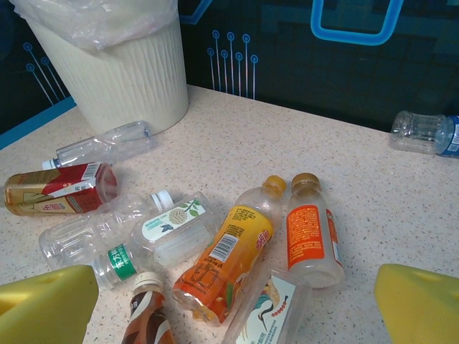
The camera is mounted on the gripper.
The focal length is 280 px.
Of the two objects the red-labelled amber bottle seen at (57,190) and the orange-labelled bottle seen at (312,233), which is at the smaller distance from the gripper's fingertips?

orange-labelled bottle

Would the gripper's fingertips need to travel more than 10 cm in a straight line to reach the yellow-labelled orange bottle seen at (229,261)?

Yes.

